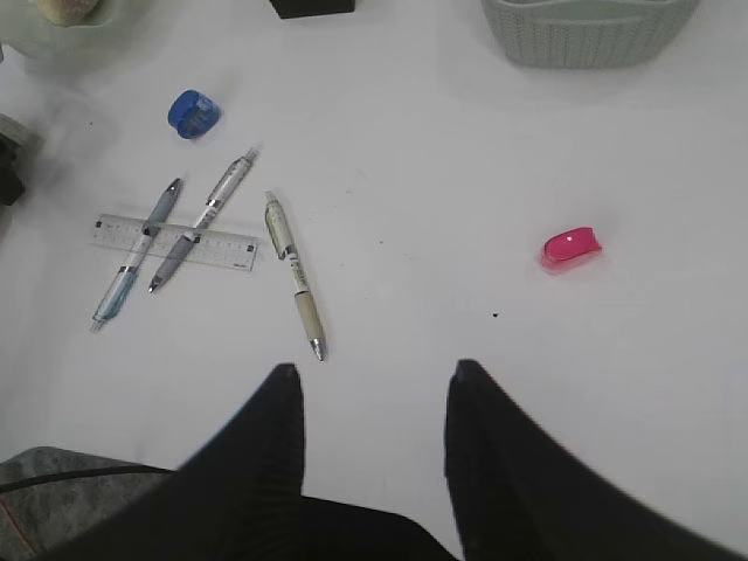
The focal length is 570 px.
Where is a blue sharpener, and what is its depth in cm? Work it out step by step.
Position in the image: (193, 113)
Edge pixels: (176, 130), (209, 98)
Span in pixels = sqrt((209 - 176)^2 + (130 - 98)^2) = 46 px
Physical span: about 3.9 cm
Depth = focal length * physical span / span in pixels = 570 * 3.9 / 46 = 48.3 cm
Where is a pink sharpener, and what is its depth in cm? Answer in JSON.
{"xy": [572, 248], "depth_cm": 37.8}
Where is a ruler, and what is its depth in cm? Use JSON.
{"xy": [177, 242], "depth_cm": 48.6}
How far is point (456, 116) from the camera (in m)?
0.460
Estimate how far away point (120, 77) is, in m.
0.559
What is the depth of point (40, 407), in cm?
49.5
